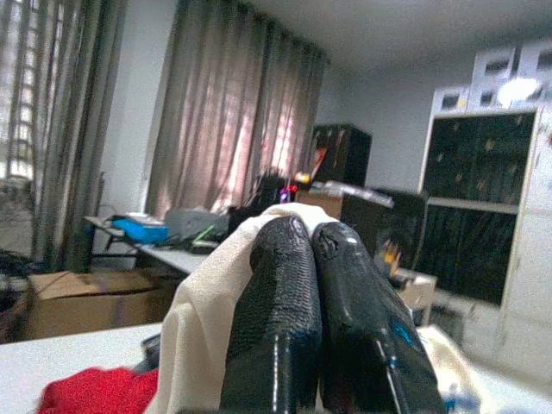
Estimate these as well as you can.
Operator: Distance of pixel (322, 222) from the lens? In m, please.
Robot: about 0.096m
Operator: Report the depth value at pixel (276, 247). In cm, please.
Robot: about 7.5cm
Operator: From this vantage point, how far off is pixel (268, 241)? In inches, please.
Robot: about 3.1in
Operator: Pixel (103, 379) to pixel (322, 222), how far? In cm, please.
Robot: about 42.5cm
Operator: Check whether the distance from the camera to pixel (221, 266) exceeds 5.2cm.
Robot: yes
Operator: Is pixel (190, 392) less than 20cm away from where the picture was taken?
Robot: yes
